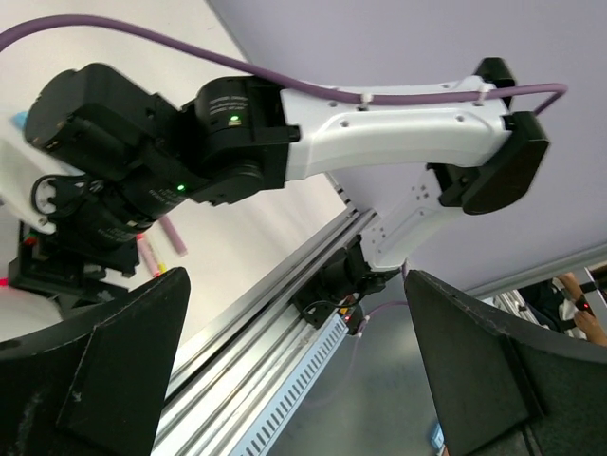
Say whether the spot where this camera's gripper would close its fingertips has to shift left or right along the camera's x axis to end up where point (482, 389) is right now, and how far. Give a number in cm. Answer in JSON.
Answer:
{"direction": "right", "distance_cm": 4.5}

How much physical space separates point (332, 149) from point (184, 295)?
0.551 ft

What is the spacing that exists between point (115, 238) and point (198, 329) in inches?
8.36

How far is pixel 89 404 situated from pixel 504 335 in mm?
92

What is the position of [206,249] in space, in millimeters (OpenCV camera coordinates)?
(-143, 26, 536)

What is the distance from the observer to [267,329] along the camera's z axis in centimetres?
55.2

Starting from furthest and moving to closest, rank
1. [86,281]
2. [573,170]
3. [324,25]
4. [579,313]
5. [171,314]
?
1. [579,313]
2. [324,25]
3. [573,170]
4. [86,281]
5. [171,314]

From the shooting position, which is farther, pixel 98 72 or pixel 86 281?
pixel 86 281

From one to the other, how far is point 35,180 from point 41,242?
47 mm

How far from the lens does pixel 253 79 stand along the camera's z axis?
27.0cm

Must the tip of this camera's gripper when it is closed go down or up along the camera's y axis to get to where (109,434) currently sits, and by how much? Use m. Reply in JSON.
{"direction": "down", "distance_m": 0.029}

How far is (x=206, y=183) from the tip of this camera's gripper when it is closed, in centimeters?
14.3

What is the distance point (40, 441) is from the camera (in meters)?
0.067

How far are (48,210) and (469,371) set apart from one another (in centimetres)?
29.8

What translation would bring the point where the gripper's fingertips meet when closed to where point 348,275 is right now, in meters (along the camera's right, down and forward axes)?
(0.074, 0.054, 0.462)

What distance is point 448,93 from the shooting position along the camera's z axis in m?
0.292

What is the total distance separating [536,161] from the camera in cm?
31.2

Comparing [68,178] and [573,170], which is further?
[573,170]

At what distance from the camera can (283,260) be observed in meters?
0.635

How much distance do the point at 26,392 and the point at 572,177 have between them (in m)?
0.848

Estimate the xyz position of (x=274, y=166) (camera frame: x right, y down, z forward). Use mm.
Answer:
(-22, -46, 265)

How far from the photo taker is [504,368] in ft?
0.264

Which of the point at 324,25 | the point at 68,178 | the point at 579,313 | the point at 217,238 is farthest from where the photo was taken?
the point at 579,313

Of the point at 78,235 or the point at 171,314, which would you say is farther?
the point at 78,235

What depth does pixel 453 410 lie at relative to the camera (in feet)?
0.347

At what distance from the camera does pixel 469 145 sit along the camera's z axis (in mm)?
304

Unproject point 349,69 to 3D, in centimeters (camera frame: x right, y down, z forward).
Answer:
(9.9, -35.9, 81.9)
